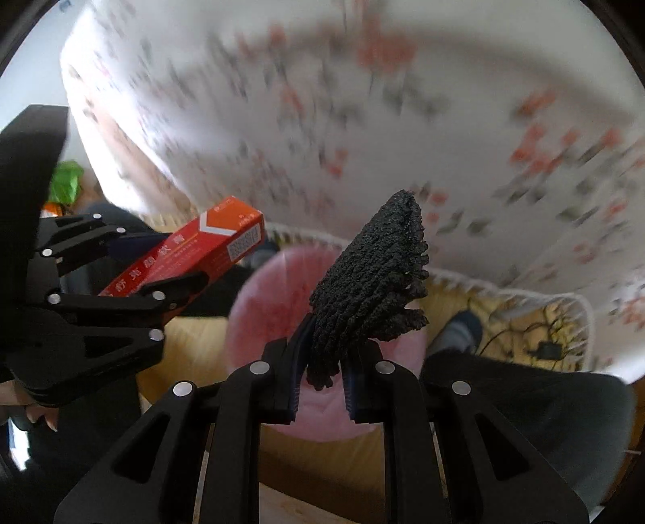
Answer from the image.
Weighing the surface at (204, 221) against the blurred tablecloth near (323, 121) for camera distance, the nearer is the blurred tablecloth near (323, 121).
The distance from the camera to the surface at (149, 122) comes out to 21 cm.
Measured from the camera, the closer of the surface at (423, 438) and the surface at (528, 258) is the surface at (423, 438).
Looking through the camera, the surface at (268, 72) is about 12 cm away.
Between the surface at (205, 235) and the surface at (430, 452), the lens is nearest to the surface at (430, 452).
